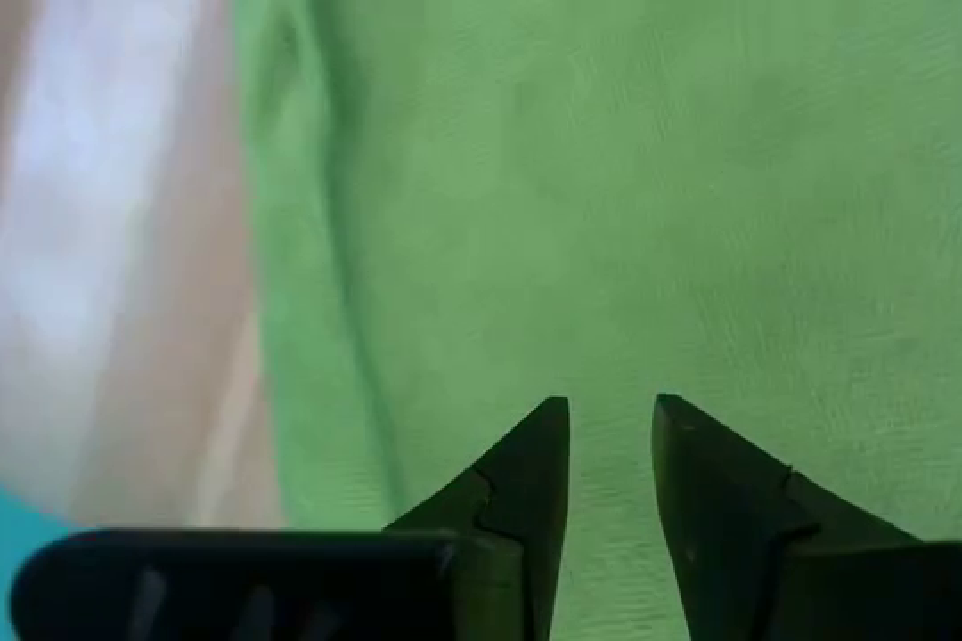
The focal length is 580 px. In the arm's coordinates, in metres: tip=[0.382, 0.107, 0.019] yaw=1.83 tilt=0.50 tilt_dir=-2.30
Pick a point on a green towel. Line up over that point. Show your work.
Green towel: at (756, 205)
Going straight down, the gripper lands at: (630, 416)
Error right in the picture ~ 0.028 m
Error up in the picture ~ 0.045 m
Picture right, in the arm's axes = (cos(yaw), sin(yaw)) = (cos(1.83), sin(1.83)) = (-0.256, 0.967)
Picture up, in the arm's axes = (-sin(yaw), cos(yaw)) = (-0.967, -0.256)
Move = error right * picture right + error up * picture up = 0.028 * (-0.256, 0.967) + 0.045 * (-0.967, -0.256) = (-0.051, 0.016) m
New position = tip + move = (0.382, 0.107) + (-0.051, 0.016) = (0.331, 0.123) m
Distance to move = sqrt((-0.051)**2 + 0.016**2) = 0.053 m
Lined up before the move (within 0.02 m)? 0.053 >= 0.02, so no
